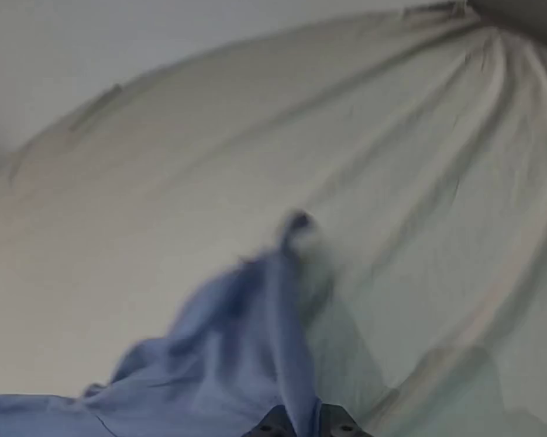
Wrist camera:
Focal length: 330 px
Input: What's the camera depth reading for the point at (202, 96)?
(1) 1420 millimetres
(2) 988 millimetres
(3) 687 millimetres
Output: 3
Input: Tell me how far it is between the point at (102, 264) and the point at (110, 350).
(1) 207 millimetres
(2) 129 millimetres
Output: 2
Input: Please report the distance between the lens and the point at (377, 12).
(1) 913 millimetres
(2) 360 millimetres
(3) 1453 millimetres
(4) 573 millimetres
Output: 1
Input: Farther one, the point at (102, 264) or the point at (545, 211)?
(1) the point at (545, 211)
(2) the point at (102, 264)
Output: 2
